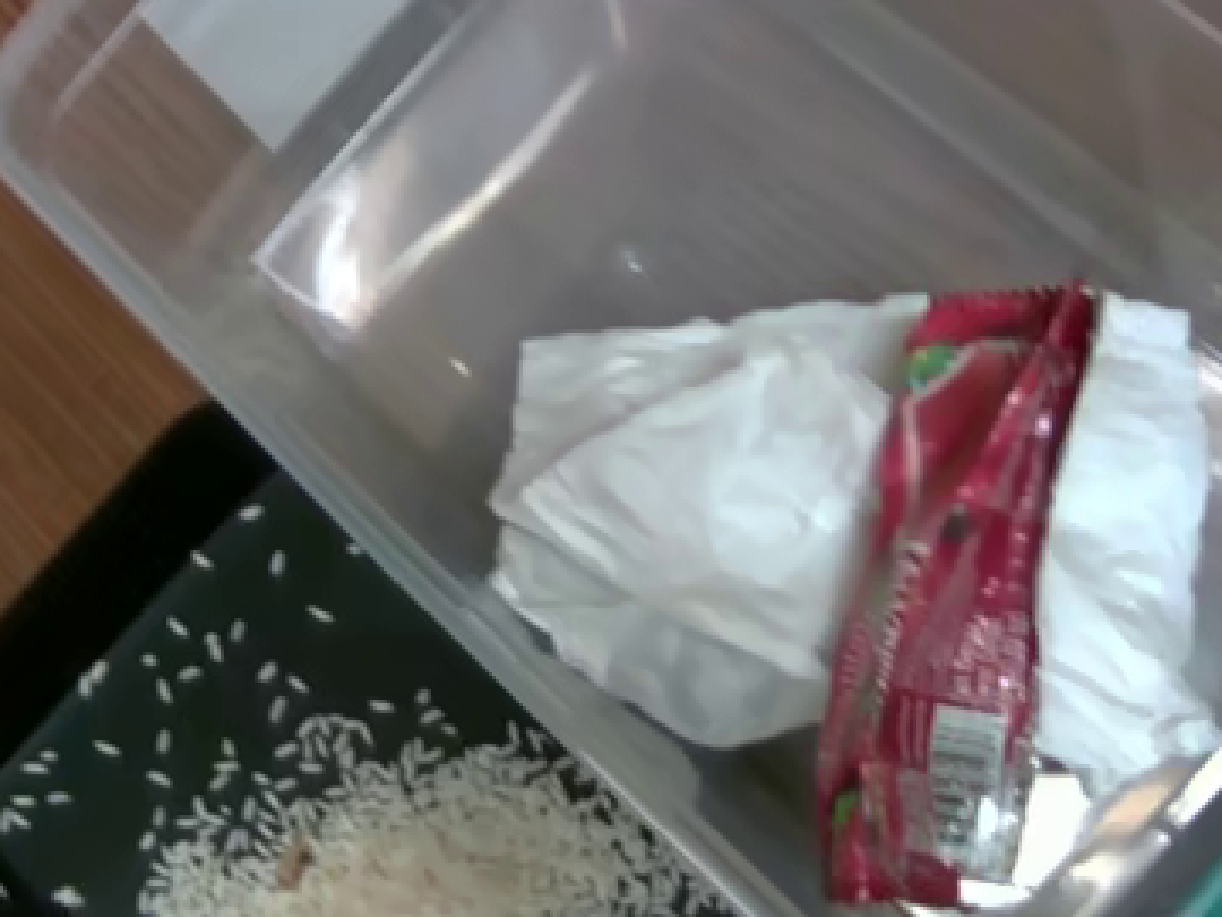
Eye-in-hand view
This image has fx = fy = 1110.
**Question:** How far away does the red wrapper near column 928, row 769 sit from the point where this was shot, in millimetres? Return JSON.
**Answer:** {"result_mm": 238}

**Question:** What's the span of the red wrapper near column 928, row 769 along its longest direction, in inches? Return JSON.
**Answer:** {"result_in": 5.0}

